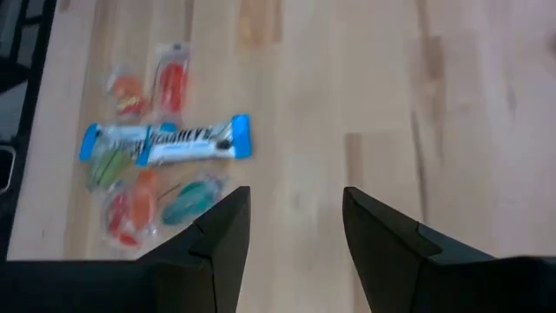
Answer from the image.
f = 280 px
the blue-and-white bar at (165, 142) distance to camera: 21.4 cm
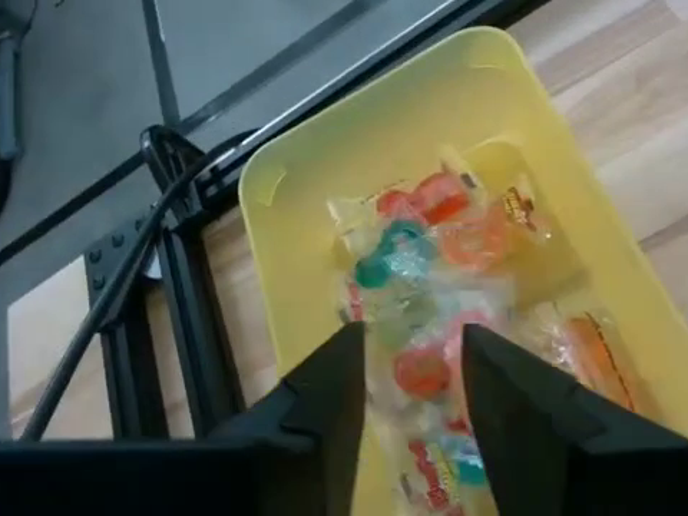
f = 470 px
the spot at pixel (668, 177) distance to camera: 18.7 cm
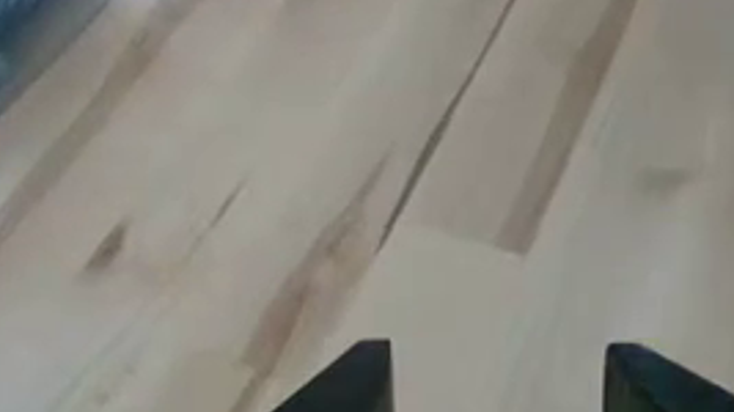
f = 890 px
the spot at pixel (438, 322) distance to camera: 25.9 cm
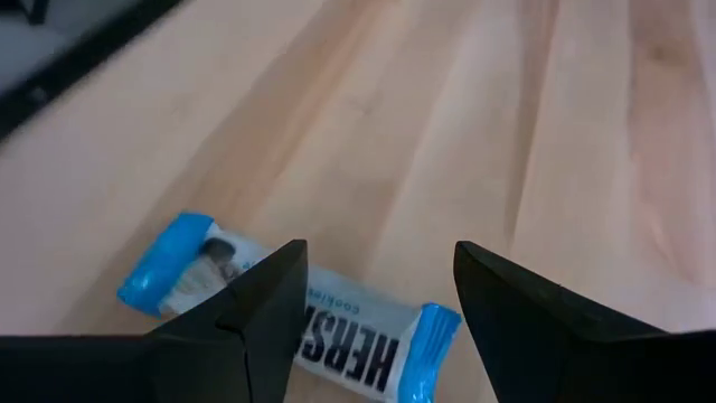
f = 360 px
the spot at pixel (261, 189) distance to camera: 13.4 cm
